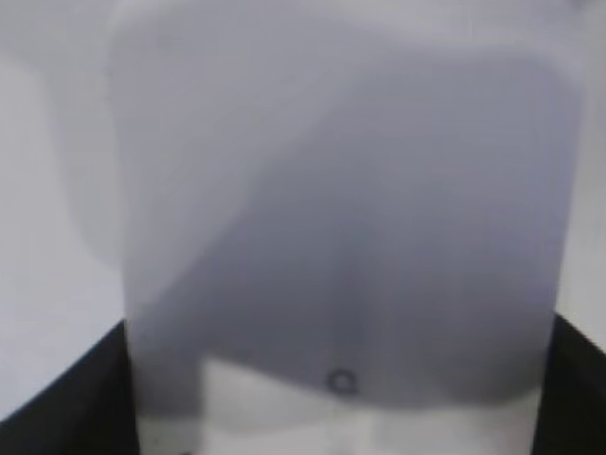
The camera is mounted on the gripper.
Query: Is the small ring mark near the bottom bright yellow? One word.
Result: Dark
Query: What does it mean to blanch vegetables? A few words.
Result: Boil briefly, then cool in ice water
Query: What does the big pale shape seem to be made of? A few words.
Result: Possibly plastic, but too blurry to tell
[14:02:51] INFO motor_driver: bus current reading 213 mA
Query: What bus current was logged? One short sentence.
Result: The logged bus current was 213 mA.
Query: What's the camera depth reading for the point at (x=338, y=176) (mm)? A rough figure will do. Leave out the unit.
Result: 94
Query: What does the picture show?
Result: A blurry close-up of a pale, greyish shape with rounded upper corners, with dark shapes at the lower left and right edges.
